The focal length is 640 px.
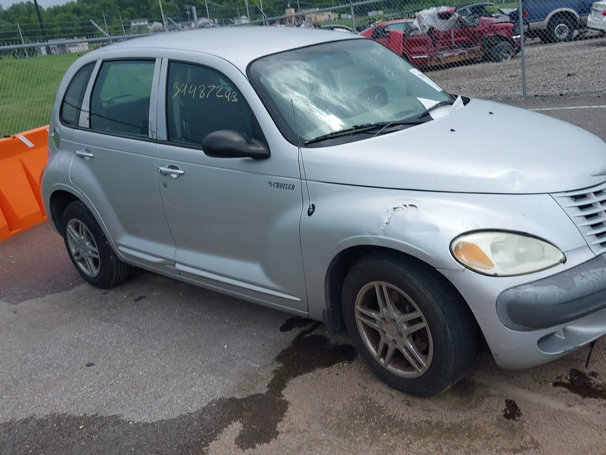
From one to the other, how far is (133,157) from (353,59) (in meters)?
1.63

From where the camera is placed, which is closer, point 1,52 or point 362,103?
point 362,103

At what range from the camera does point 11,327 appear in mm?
4994

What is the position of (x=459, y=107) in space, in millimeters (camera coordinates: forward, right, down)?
(4133, 1021, -784)

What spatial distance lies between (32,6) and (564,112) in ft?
68.9

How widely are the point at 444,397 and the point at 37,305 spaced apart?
3.51m

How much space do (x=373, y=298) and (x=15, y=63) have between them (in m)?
10.4

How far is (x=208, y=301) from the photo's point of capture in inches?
194

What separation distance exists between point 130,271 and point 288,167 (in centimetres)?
252

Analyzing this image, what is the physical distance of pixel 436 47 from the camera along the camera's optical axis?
14411 mm

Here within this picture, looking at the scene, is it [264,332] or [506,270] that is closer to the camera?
[506,270]

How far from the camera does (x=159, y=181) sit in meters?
4.27

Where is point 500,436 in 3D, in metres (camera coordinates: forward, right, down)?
(3.00, 0.92, 0.97)

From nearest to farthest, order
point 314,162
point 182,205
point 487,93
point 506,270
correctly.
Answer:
1. point 506,270
2. point 314,162
3. point 182,205
4. point 487,93

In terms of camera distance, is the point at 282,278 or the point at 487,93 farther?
the point at 487,93

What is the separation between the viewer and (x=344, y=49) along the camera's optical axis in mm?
4298

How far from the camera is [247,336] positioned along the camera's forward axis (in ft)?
14.1

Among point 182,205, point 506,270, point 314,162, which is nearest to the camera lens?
point 506,270

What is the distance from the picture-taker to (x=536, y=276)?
2824 millimetres

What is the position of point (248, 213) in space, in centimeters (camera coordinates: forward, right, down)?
(378, -32, -8)

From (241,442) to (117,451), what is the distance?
0.65m

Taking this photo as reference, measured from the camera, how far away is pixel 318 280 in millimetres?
3519

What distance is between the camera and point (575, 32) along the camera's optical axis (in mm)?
18315
